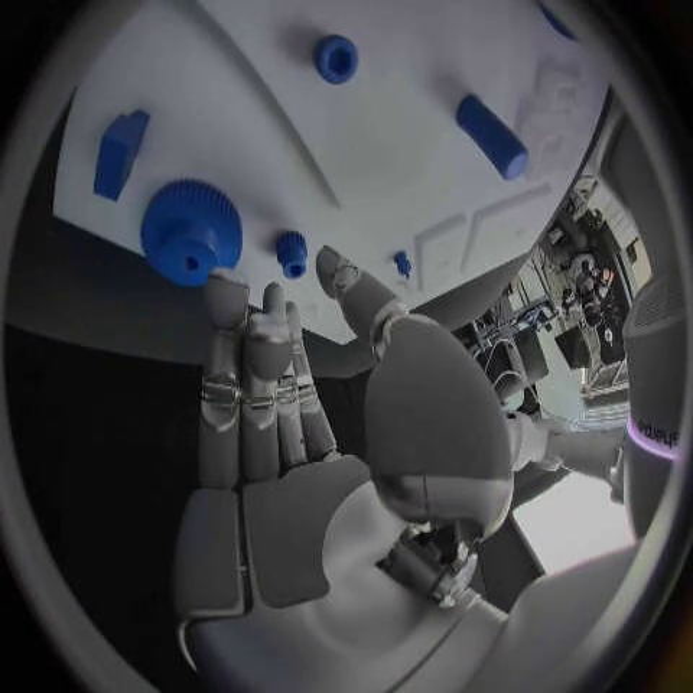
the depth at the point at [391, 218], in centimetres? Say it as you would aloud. Thirteen centimetres.
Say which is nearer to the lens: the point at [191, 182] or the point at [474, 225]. The point at [191, 182].
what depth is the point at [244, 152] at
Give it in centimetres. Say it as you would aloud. Seven centimetres.
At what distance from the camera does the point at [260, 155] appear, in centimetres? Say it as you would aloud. Seven centimetres.
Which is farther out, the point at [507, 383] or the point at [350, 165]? The point at [507, 383].
